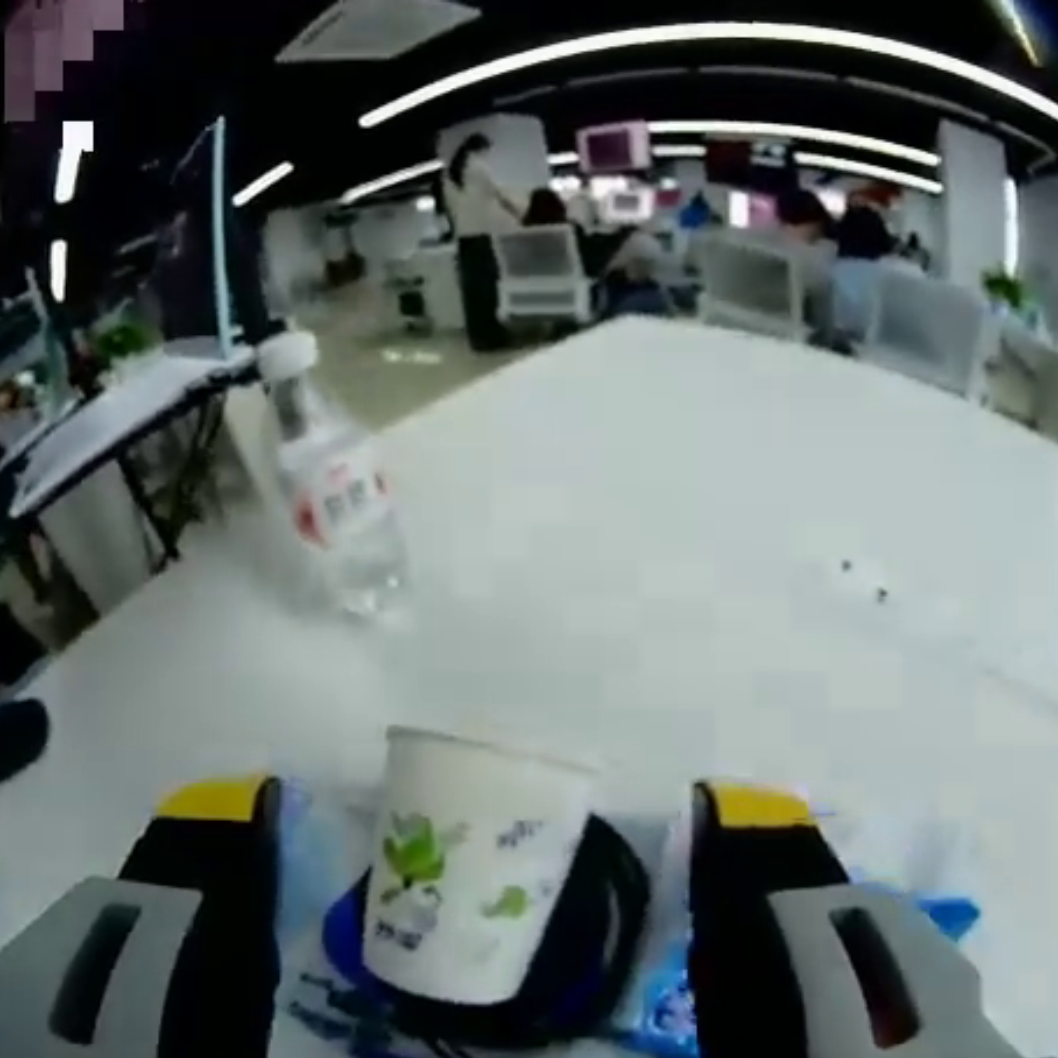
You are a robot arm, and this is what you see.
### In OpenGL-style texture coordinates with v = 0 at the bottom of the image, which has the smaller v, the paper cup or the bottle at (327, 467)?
the paper cup

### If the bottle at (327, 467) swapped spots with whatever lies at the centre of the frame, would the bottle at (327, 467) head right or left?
right

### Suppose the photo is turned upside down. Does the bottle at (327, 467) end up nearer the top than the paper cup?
no

